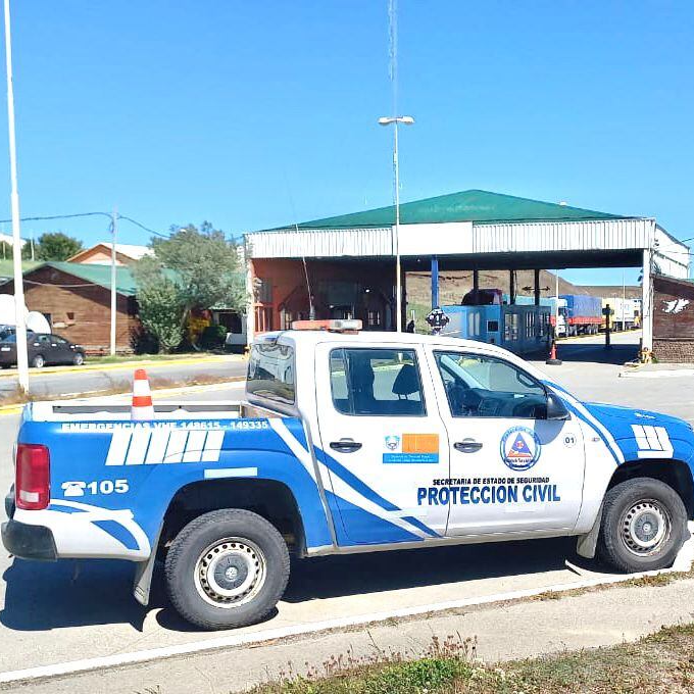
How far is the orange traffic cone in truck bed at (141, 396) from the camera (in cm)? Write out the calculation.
Edges: (142, 368), (142, 419)
Actual span ≈ 35.6 cm
Span in the image = 419 - 368 = 51 px
Focal length ≈ 920 px
Distance = focal length · actual span / span in the image = 920 · 35.6 / 51 = 642.2 cm
